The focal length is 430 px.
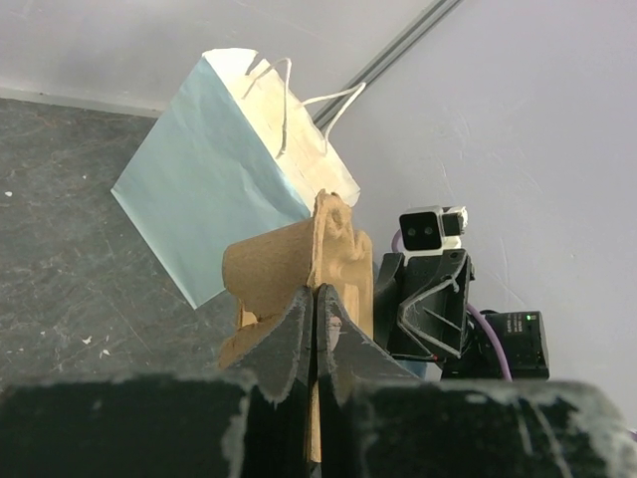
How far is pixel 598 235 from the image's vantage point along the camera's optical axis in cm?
72.4

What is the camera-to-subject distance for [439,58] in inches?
34.05

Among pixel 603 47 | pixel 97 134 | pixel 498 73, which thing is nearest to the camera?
pixel 97 134

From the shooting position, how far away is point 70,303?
50.7 centimetres

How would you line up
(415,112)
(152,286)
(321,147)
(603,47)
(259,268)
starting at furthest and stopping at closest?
1. (415,112)
2. (603,47)
3. (152,286)
4. (321,147)
5. (259,268)

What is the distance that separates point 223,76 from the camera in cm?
45.9

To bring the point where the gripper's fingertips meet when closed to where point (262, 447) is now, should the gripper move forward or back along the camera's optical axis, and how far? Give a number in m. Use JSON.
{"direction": "back", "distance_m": 0.107}

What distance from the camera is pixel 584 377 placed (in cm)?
75.6

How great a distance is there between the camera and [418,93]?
899mm

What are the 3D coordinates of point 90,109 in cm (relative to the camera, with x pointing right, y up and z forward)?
(-35.1, 19.9, 65.9)

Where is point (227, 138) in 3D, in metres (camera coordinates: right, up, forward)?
(-0.102, 0.112, 0.481)

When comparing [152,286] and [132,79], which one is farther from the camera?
[132,79]

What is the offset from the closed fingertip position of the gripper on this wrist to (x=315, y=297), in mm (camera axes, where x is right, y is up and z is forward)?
(0, 1, -16)

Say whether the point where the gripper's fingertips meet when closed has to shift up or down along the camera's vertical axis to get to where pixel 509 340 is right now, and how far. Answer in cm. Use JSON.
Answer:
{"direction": "down", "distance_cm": 7.9}

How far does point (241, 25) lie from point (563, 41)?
0.546 metres

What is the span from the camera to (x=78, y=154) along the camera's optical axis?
0.608 meters

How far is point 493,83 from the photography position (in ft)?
2.647

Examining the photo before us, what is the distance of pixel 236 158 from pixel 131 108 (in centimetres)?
34.6

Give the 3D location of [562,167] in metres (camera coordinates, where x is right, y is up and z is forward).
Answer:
(0.428, 0.125, 0.748)

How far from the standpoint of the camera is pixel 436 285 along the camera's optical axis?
35.8cm

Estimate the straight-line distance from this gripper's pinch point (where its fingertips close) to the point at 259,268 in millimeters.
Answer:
38

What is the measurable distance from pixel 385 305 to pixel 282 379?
30.7 cm

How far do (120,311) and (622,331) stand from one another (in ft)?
2.574

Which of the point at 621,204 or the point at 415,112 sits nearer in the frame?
the point at 621,204

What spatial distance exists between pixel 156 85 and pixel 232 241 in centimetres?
36.1

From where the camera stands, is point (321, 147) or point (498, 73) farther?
point (498, 73)

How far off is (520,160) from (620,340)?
1.155 ft
